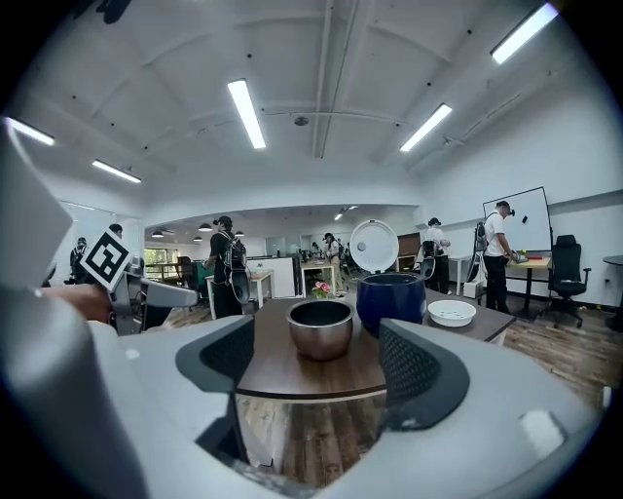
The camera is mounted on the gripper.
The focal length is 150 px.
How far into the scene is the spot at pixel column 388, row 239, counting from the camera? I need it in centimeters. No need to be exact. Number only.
72

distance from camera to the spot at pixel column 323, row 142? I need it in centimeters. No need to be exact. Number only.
277

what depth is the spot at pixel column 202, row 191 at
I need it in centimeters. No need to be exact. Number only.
303

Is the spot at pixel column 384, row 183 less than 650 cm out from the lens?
yes

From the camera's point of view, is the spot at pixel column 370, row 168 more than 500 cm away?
no

